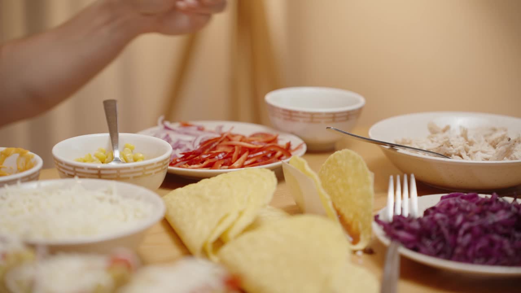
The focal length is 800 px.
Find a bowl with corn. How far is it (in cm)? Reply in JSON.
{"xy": [100, 154], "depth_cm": 85.0}
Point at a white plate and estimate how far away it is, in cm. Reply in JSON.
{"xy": [237, 130], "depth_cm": 108.7}
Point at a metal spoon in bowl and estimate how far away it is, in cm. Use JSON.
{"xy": [385, 143], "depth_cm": 88.4}
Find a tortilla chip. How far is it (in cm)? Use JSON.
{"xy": [218, 208], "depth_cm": 72.7}
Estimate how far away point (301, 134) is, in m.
1.05
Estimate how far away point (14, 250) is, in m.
0.61
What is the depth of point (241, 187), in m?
0.75
